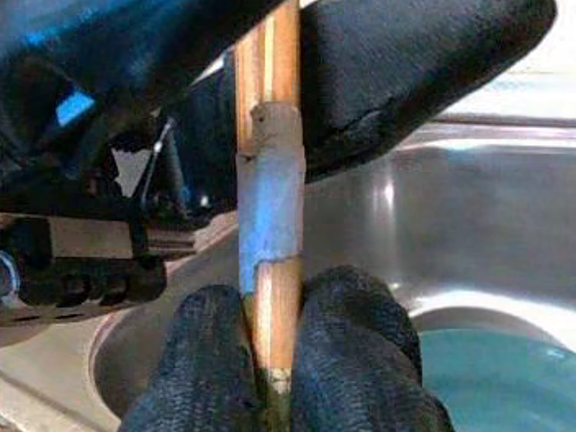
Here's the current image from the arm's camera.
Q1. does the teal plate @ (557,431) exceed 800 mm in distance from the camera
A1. No

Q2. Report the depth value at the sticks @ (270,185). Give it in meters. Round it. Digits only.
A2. 0.09

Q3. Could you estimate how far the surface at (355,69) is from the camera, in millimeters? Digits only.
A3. 103

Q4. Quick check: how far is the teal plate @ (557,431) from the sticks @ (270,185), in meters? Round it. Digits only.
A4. 0.35

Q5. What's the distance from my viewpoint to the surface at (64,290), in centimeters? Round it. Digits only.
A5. 12

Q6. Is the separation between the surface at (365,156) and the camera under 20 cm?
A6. Yes

